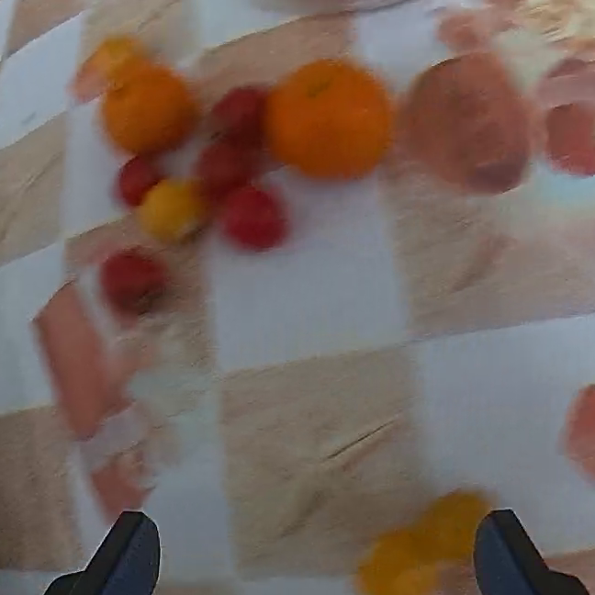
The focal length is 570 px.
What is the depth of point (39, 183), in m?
0.218
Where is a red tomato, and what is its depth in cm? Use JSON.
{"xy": [254, 220], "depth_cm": 16.5}
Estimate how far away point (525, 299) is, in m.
0.153
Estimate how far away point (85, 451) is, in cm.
19.5
